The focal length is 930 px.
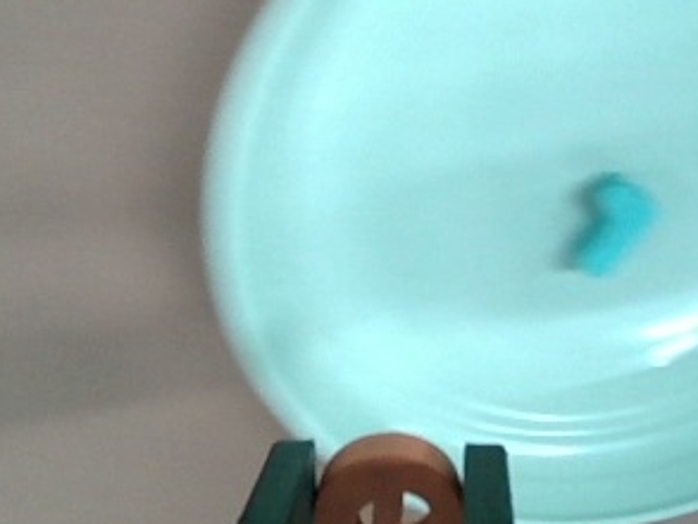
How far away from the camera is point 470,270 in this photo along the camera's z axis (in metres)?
0.24

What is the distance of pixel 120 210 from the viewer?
226 mm

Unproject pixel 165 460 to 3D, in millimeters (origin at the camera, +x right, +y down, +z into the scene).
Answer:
(-50, 54, 270)

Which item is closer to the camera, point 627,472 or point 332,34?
point 332,34

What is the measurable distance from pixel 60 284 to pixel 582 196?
13.1 cm

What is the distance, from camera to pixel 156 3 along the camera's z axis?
200 mm

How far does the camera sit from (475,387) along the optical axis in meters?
0.25

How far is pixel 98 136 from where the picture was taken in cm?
21.6

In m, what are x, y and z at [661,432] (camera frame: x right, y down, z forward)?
(0.090, 0.049, 0.263)

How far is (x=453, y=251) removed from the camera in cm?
23.3

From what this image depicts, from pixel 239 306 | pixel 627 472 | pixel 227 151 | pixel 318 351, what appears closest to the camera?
pixel 227 151

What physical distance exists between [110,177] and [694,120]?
14.1 cm

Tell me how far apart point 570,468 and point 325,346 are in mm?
83

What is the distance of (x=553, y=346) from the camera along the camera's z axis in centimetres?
25.2

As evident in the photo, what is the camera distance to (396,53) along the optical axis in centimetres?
20.2

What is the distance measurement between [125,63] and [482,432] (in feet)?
0.45

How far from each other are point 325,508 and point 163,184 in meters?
0.10

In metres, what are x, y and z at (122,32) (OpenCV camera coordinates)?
(-0.049, -0.050, 0.203)

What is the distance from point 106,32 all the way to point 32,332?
83 millimetres

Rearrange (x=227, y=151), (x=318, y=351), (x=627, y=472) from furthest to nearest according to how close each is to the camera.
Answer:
1. (x=627, y=472)
2. (x=318, y=351)
3. (x=227, y=151)

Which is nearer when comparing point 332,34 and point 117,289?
point 332,34

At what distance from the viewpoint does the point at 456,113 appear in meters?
0.21

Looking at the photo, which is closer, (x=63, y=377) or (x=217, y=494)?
(x=63, y=377)
